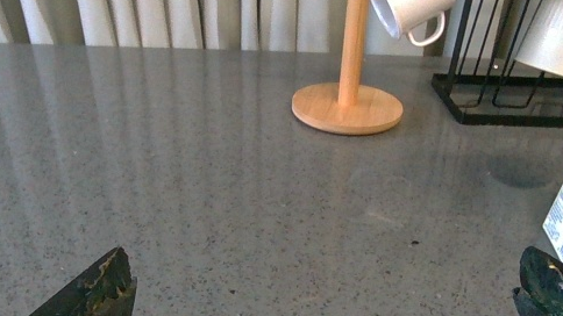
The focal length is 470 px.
Where's the wooden mug tree relative to the claw, left or right?
right

How far forward must the end effector still travel before its fingertips draw level with the wooden mug tree?
40.2 cm

